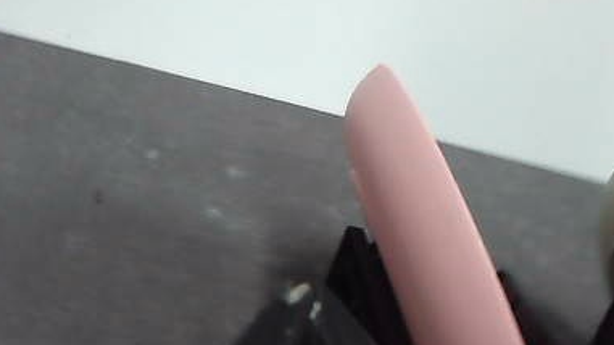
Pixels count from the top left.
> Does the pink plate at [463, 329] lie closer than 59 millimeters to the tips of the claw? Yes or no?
no
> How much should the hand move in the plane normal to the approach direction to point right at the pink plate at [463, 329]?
48 millimeters right / 63 millimeters down
